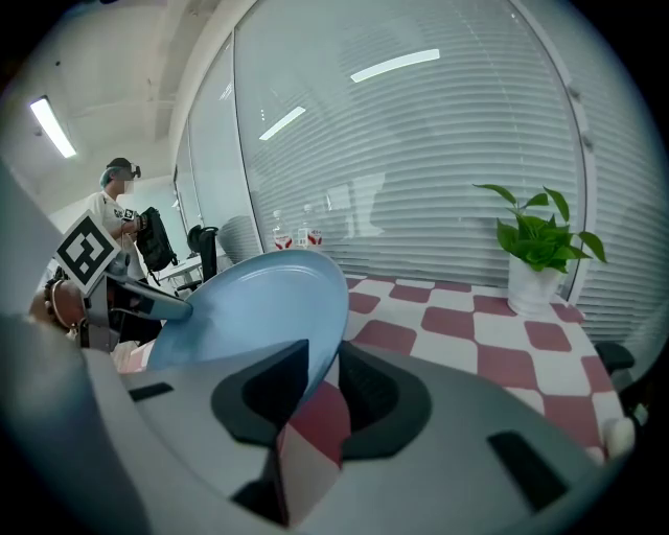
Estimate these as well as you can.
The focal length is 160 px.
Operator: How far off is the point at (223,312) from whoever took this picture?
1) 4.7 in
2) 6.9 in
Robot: 2) 6.9 in
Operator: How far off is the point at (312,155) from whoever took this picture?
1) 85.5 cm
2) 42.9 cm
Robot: 2) 42.9 cm
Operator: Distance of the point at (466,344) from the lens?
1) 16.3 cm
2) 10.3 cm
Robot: 1) 16.3 cm
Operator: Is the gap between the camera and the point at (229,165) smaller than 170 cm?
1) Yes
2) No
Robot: 1) Yes
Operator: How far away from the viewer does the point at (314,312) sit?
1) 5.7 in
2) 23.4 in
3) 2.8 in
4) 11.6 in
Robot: 1) 5.7 in
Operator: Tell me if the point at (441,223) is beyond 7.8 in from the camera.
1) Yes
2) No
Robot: 1) Yes
